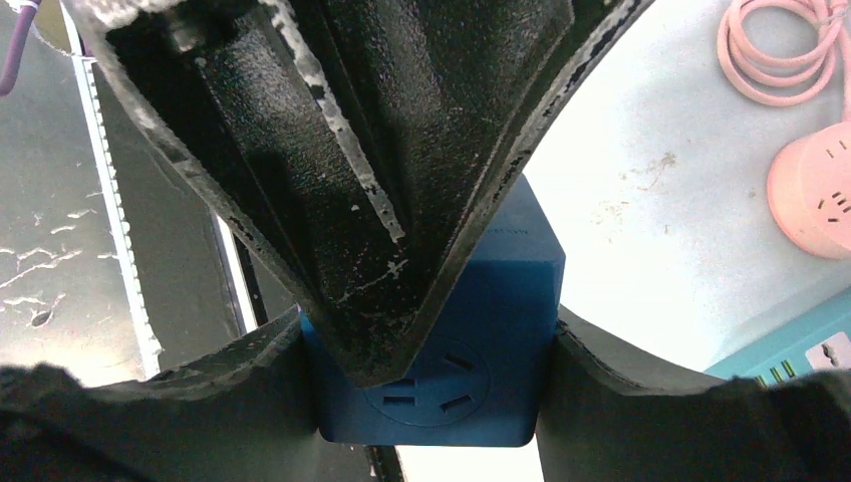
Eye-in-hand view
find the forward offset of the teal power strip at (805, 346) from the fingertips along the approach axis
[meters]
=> 0.048 meters
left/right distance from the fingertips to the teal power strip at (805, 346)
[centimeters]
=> right 25.6 centimeters
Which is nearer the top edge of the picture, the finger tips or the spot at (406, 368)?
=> the finger tips
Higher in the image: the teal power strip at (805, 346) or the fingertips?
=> the fingertips
